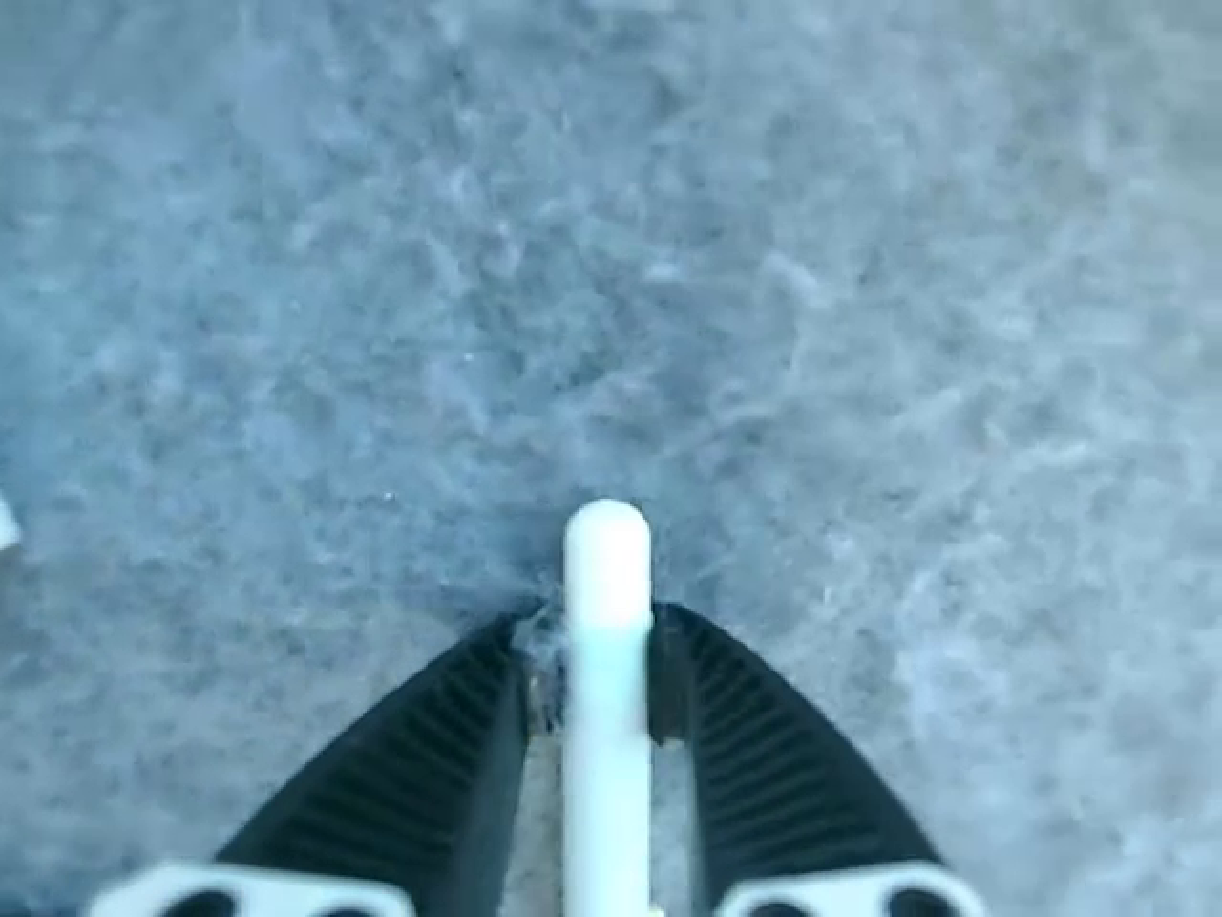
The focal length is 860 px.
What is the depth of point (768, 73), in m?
0.120
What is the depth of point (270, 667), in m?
0.133
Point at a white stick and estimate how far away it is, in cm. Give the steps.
Pixel: (610, 572)
Edge pixels: (566, 708), (646, 708)
Apparent size = 646 - 566 = 80 px
True size ≈ 1.2 cm
Depth = focal length * true size / apparent size = 860 * 1.2 / 80 = 12.9 cm
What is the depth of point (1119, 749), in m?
0.142
